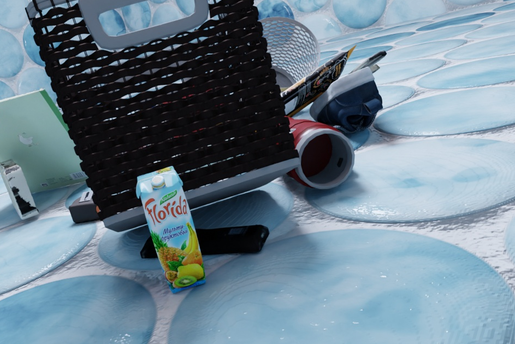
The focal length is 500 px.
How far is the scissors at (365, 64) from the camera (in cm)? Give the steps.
Opposite edges: (304, 103), (379, 67)
Physical size parallel to the image plane ≈ 14.8 cm
Apparent size = √((379 - 304)² + (103 - 67)²) = 83 px
Distance = focal length × physical size / apparent size = 500 × 14.8 / 83 = 89.2 cm
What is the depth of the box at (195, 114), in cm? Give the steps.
Opposite edges: (169, 125), (224, 105)
Physical size parallel to the image plane ≈ 13.2 cm
Apparent size = √((224 - 169)² + (125 - 105)²) = 59 px
Distance = focal length × physical size / apparent size = 500 × 13.2 / 59 = 111.9 cm
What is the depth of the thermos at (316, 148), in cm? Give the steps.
Opposite edges: (320, 122), (320, 189)
Physical size parallel to the image plane ≈ 9.6 cm
Apparent size = 189 - 122 = 67 px
Distance = focal length × physical size / apparent size = 500 × 9.6 / 67 = 71.6 cm
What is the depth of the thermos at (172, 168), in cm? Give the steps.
Opposite edges: (137, 187), (232, 157)
Physical size parallel to the image plane ≈ 16.8 cm
Apparent size = √((232 - 137)² + (187 - 157)²) = 100 px
Distance = focal length × physical size / apparent size = 500 × 16.8 / 100 = 84.0 cm
